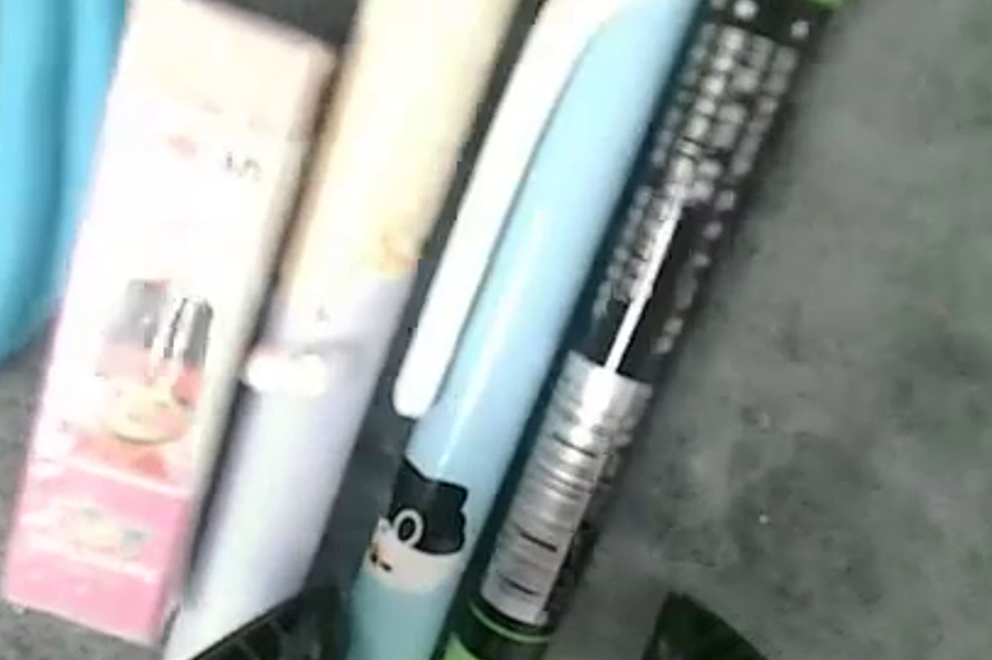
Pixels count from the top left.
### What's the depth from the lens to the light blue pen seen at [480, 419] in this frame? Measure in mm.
I'd estimate 111 mm.

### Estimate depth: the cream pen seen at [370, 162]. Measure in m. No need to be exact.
0.10 m.

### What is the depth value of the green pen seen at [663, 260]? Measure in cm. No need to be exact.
Close to 10 cm.

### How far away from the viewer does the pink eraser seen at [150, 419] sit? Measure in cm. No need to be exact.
Somewhere near 10 cm.

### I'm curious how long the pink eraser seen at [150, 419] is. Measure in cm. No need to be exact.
I'd say 6 cm.

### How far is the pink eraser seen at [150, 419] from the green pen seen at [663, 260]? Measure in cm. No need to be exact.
My estimate is 5 cm.

